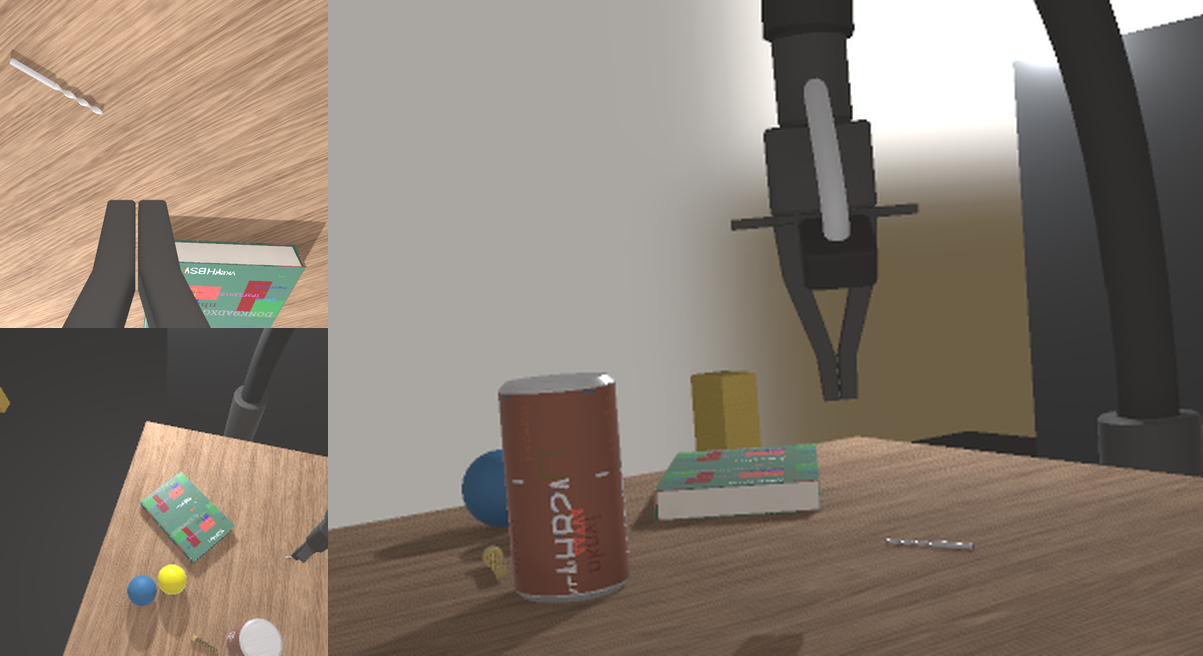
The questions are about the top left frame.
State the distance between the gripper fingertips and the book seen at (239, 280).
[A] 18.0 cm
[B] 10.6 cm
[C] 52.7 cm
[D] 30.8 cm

A

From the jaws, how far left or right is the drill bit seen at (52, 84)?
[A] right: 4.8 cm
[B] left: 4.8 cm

B

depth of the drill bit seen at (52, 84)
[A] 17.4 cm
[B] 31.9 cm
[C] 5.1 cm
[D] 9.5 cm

A

